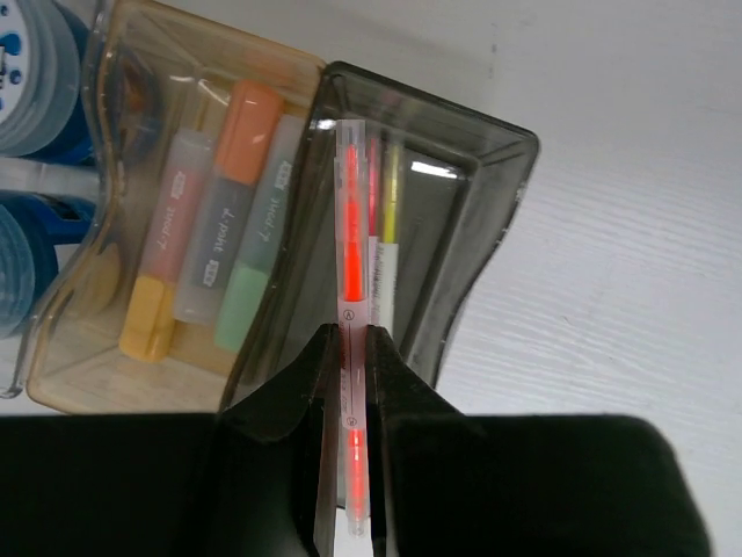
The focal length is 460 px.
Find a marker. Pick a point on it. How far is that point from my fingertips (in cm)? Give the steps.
Where the fingertips would meet: at (356, 334), depth ≈ 14.9 cm
Marker: at (261, 240), depth ≈ 21.4 cm
Forward = object depth − fingertip depth = 21.4 − 14.9 = 6.5 cm
Right of the fingertips ≈ -4.7 cm
Down from the fingertips ≈ -3.7 cm
Total distance = √(forward² + right² + down²) = √(6.5² + (-4.7)² + (-3.7)²) = 8.8 cm
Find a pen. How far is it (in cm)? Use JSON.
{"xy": [351, 167], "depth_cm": 13.1}
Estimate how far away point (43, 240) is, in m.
0.184
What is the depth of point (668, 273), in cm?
22.2
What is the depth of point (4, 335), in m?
0.180
